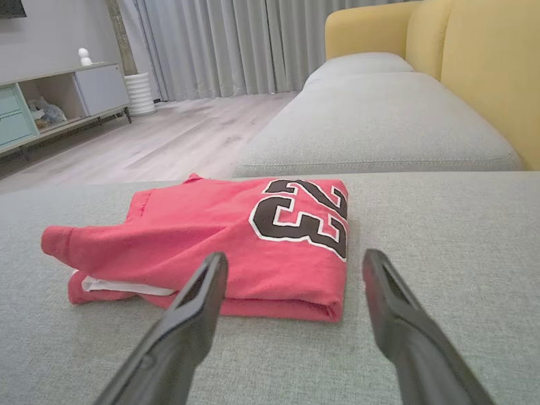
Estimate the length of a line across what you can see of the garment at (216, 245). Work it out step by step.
Physical span ≈ 20.8 cm
Opposite edges: (41, 239), (346, 251)
Apparent span = sqrt((346 - 41)^2 + (251 - 239)^2) = 305 px
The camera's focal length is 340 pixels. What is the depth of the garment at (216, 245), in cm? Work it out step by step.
Depth = focal length * physical span / apparent span = 340 * 20.8 / 305 = 23.2 cm
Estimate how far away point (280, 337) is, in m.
0.208
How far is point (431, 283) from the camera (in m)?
0.234
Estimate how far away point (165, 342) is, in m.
0.072
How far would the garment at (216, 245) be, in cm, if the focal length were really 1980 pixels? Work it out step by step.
Depth = focal length * physical span / apparent span = 1980 * 20.8 / 305 = 135.0 cm
